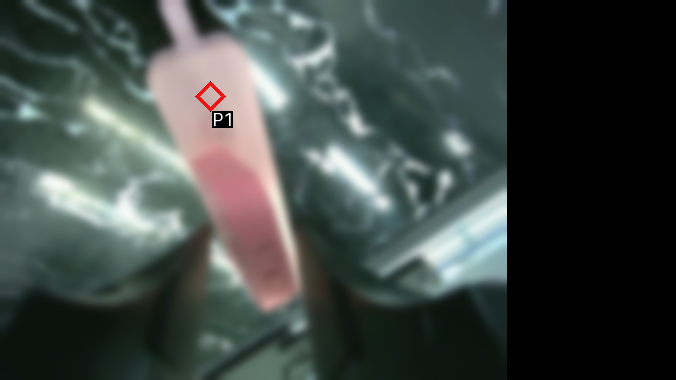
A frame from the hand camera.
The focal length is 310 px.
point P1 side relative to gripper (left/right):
Left
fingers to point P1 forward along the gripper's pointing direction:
0.04 metres
